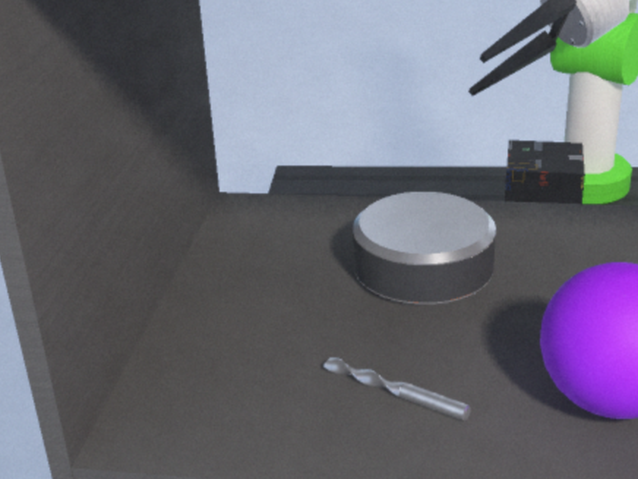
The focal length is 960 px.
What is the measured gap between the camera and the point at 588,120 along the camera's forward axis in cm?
119.2

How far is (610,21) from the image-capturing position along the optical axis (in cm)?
93.8

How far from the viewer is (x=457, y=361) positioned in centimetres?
51.3

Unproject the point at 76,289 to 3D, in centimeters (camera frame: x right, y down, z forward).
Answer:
(-11.3, 2.3, 45.2)

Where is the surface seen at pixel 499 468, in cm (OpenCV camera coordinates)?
(8.3, 10.4, 44.2)

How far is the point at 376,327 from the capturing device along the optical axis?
1.780 feet

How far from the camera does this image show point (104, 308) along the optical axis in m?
0.488

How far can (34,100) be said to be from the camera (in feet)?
1.315

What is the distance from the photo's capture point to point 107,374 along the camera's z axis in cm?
49.5

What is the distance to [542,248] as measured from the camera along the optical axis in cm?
60.9
